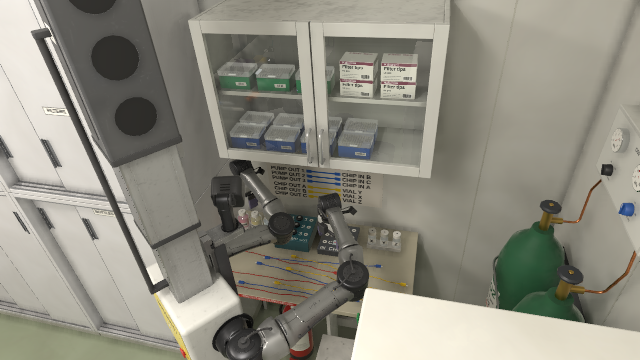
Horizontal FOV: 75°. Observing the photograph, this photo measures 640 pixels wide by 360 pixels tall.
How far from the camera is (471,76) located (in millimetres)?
1523

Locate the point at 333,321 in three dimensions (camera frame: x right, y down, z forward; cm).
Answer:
(7.3, 76.3, 225.0)

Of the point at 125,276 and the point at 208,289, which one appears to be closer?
the point at 208,289

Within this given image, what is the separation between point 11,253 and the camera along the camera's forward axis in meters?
2.239

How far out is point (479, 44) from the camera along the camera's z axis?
4.763 ft

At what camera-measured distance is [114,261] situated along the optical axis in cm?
207.8

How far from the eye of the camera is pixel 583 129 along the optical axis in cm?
153.6

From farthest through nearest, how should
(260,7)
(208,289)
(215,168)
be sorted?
1. (215,168)
2. (260,7)
3. (208,289)

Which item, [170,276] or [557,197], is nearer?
[170,276]

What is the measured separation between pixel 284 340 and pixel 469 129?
1.065 m

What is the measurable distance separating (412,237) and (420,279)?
350mm

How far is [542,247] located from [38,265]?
2430 millimetres

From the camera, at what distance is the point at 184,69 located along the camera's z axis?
5.156 ft

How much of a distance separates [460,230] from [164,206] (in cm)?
142.3

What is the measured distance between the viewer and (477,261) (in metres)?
2.041

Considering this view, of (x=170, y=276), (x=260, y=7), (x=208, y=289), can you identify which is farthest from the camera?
(x=260, y=7)

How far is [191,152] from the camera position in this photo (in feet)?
5.511

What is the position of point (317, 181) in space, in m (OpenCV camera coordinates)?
(-0.012, 0.007, 1.988)

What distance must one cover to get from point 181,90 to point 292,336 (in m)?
0.978

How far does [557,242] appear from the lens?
1.472 meters

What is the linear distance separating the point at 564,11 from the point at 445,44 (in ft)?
1.583

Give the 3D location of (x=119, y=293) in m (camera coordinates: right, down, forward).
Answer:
(-1.106, 0.626, 2.302)

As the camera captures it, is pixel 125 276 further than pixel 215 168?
Yes
